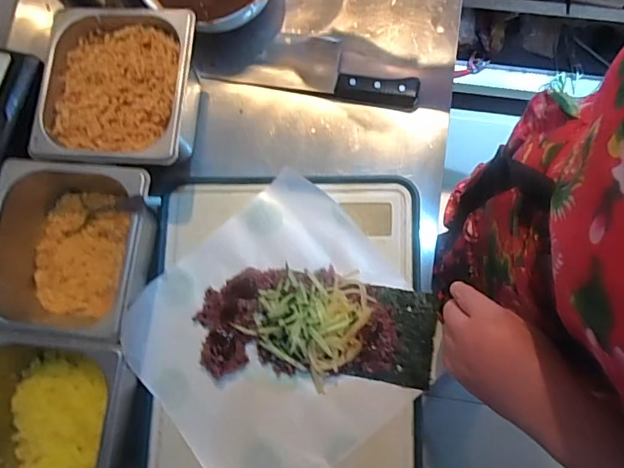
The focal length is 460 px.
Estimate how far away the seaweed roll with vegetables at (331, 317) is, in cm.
49.4
